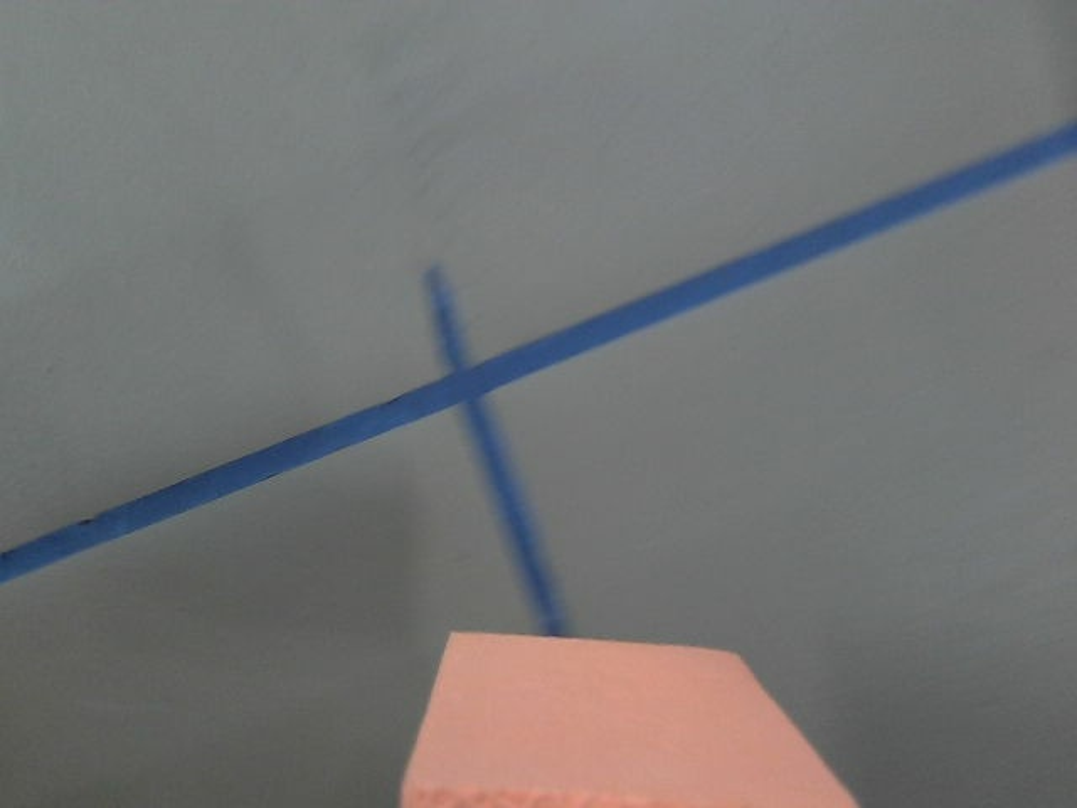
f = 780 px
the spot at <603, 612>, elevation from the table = 0 millimetres
